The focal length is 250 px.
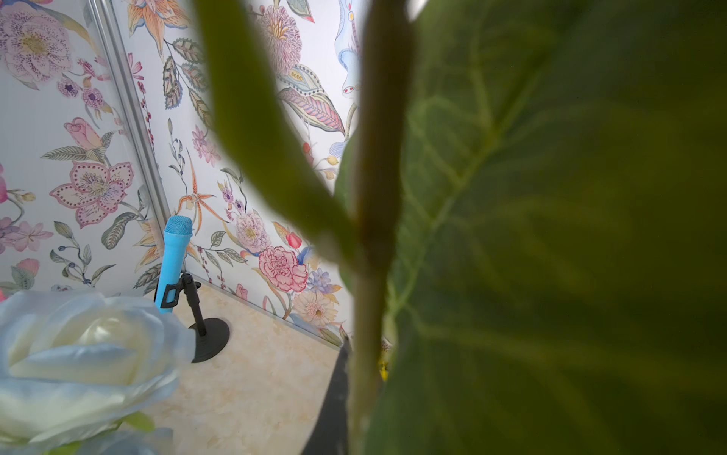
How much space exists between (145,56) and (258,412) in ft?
2.56

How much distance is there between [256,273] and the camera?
2.294 ft

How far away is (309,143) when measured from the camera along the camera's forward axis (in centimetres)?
48.6

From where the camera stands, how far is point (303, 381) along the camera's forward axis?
0.57 m

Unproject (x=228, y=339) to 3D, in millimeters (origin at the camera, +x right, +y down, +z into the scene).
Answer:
(-313, 280, 628)

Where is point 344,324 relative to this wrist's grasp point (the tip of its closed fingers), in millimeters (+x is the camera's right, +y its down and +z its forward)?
(-27, 191, 528)

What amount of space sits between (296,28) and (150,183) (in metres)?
0.62

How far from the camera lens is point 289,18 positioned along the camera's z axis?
0.40 meters

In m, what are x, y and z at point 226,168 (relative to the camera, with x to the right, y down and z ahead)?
(-0.308, -0.111, 0.609)

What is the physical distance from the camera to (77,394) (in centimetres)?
10.6

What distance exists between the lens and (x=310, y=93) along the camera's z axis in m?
0.45

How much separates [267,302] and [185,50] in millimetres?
597

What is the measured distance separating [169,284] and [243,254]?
0.20m

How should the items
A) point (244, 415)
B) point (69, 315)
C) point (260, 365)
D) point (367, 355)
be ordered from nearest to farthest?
point (367, 355), point (69, 315), point (244, 415), point (260, 365)

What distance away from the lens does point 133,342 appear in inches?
5.00

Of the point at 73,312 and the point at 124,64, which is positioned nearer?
the point at 73,312

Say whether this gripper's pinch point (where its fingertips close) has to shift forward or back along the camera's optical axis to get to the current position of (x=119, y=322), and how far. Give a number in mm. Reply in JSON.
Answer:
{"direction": "forward", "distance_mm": 32}

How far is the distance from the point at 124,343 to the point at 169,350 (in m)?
0.02

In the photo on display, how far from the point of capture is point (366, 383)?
7.6 cm

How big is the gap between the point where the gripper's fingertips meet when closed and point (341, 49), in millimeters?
410

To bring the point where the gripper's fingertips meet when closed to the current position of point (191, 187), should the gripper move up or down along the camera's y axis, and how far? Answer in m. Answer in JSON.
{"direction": "up", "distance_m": 0.128}

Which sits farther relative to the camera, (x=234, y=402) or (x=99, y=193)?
(x=99, y=193)

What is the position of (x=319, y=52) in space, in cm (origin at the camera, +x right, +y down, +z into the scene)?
(-5.6, -24.4, 40.0)

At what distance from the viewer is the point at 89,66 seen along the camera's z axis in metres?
0.58

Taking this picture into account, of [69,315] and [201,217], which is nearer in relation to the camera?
[69,315]

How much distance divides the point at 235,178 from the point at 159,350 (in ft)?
1.74

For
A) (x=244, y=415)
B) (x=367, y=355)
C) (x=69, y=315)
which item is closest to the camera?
(x=367, y=355)
